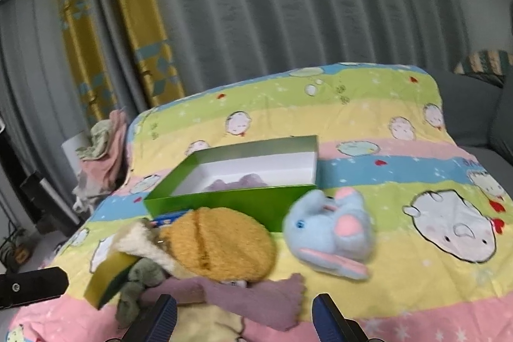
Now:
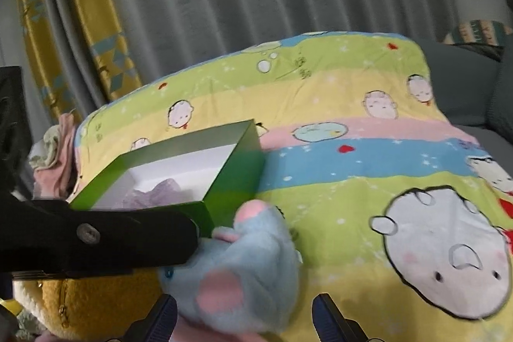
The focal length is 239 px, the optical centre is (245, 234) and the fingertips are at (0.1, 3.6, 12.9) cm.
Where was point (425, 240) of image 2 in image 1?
[438, 220]
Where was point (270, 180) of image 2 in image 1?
[330, 181]
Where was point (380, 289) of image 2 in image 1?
[414, 243]
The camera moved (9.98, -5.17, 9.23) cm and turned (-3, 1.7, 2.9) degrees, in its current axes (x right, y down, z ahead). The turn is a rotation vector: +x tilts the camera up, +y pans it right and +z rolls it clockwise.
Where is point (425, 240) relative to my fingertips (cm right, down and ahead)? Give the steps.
Same point in image 1: (438, 220)
Lens distortion: too large to triangulate
Depth by eye ~ 16.7 cm
Right of the camera ~ 15.9 cm
Down from the camera ~ 0.5 cm
From the fingertips = (right, down, depth) - fingertips = (15.9, 0.5, 16.7) - (0.1, 3.6, 12.9) = (15.8, -3.1, 3.8) cm
Is that point where the fingertips would close? no
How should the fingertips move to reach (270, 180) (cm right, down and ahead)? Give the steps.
Same point in image 1: (330, 181)
Lens distortion: too large to triangulate
Depth by eye ~ 30.3 cm
Right of the camera ~ 3.3 cm
Down from the camera ~ -7.0 cm
From the fingertips = (right, down, depth) - fingertips = (3.3, -7.0, 30.3) - (0.1, 3.6, 12.9) = (3.2, -10.6, 17.4) cm
Is that point where the fingertips would close? no
